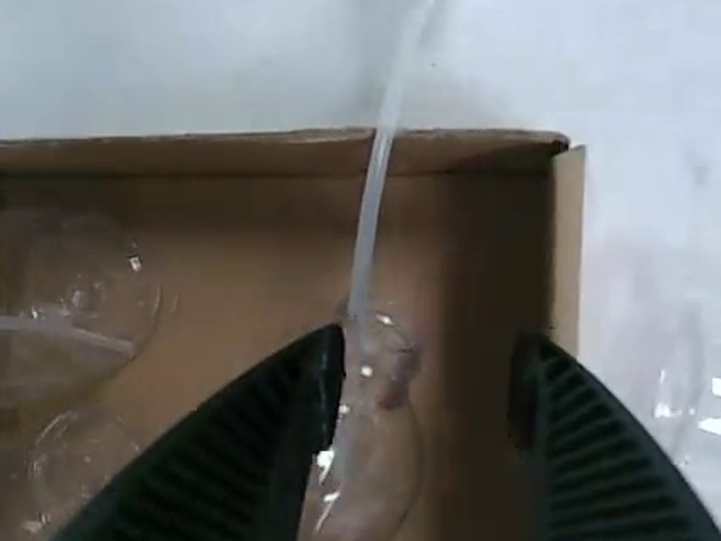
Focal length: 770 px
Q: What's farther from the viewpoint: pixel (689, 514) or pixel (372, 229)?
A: pixel (372, 229)
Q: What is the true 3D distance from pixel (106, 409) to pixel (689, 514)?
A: approx. 16.6 cm
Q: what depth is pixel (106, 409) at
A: approx. 21.6 cm
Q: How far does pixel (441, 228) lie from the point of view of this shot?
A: approx. 18.9 cm
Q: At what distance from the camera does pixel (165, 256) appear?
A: approx. 20.7 cm
